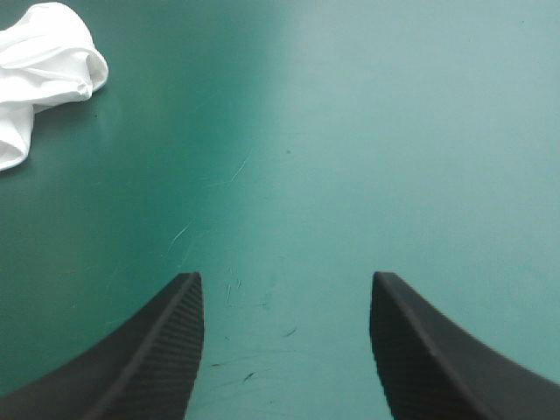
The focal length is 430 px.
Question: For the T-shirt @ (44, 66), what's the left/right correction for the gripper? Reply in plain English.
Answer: Roughly 0.205m to the left.

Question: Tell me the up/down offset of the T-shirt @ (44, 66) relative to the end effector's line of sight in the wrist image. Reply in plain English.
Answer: A correction of 0.040m up.

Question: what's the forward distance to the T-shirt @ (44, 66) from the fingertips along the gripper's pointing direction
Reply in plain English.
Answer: About 0.288m along the axis.

